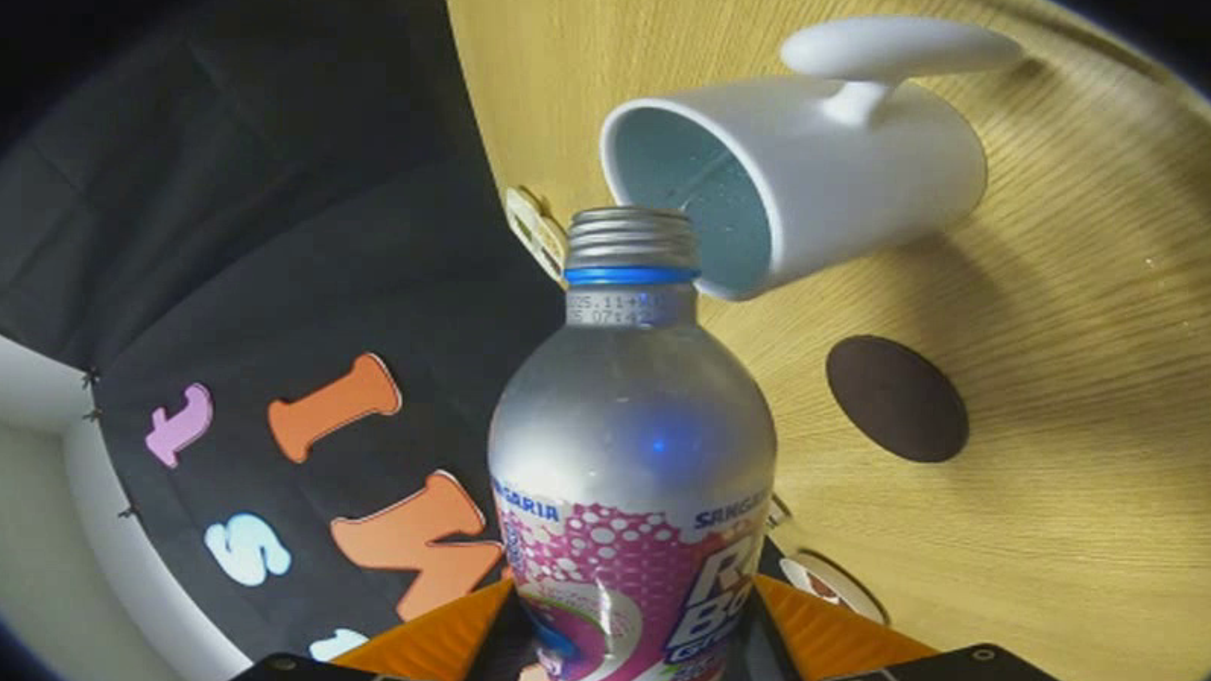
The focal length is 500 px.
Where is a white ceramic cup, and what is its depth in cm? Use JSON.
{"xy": [818, 164], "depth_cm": 7.9}
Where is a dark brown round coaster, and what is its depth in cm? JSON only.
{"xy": [898, 400], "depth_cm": 18.7}
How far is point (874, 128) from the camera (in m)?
0.08
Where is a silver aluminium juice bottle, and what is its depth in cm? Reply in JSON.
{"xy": [635, 423], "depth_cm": 8.6}
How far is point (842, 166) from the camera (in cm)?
8.0
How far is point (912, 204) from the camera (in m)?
0.09
